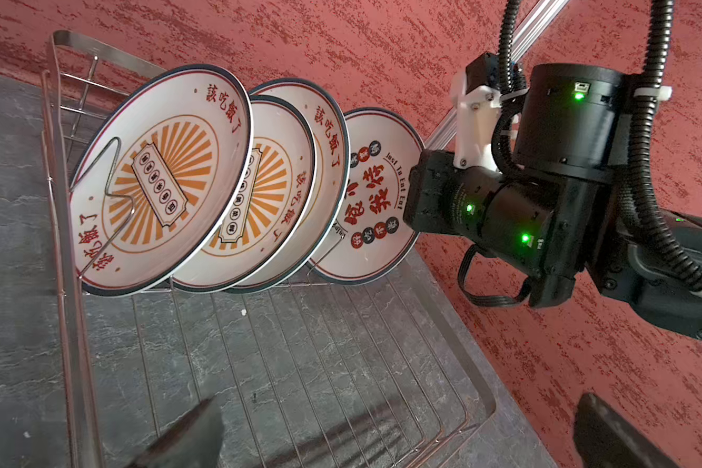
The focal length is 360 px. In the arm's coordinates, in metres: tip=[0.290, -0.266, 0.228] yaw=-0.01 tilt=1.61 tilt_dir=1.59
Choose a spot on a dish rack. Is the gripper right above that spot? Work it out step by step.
Dish rack: pixel (312, 370)
Spot straight below the gripper: below the picture
Error right in the picture ≈ 0.066 m
Error up in the picture ≈ 0.213 m
Picture right, in the arm's axes = (cos(yaw), sin(yaw)) = (cos(-0.01), sin(-0.01)) = (1.000, -0.010)
Picture up, in the arm's axes = (-sin(yaw), cos(yaw)) = (0.010, 1.000)
Move = error right × picture right + error up × picture up = 0.066 × (1.000, -0.010) + 0.213 × (0.010, 1.000) = (0.068, 0.212) m
Target = tip + move = (0.290, -0.266) + (0.068, 0.212) = (0.358, -0.054) m
Distance to move = √(0.068² + 0.212²) = 0.223 m
Lined up (within 0.02 m)? 0.223 ≥ 0.02, so no
